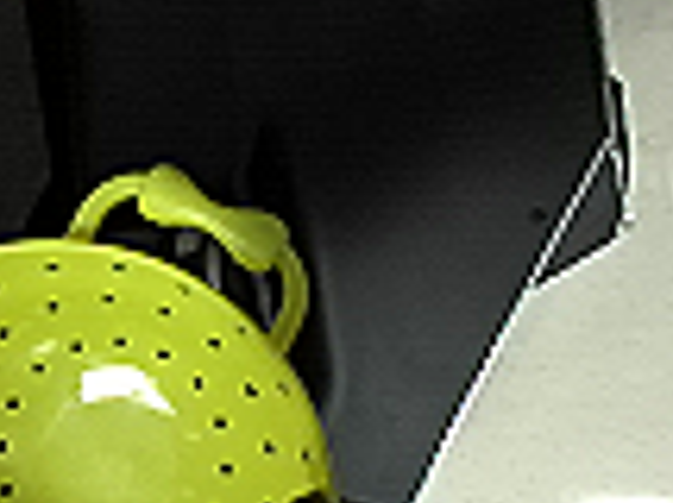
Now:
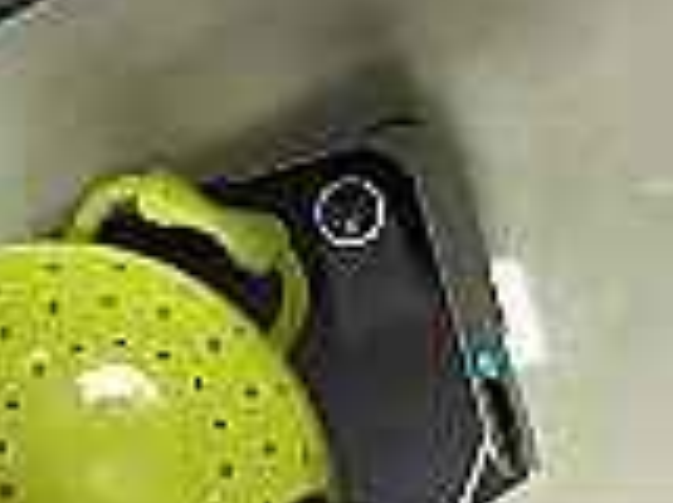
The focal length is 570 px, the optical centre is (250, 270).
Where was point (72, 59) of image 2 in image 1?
out of view
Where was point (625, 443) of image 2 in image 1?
out of view
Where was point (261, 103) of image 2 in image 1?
out of view
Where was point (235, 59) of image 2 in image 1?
out of view
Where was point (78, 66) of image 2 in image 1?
out of view
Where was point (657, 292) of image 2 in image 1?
out of view
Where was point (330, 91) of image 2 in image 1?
out of view
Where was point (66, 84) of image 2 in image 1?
out of view
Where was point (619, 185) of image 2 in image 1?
out of view
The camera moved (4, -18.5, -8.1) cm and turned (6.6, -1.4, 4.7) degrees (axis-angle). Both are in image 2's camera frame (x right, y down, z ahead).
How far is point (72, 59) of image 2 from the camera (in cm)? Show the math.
In image 1: out of view, so can't triangulate
Estimated depth ≈ 86.5 cm
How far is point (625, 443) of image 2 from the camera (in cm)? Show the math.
In image 1: out of view, so can't triangulate
Estimated depth ≈ 66.0 cm
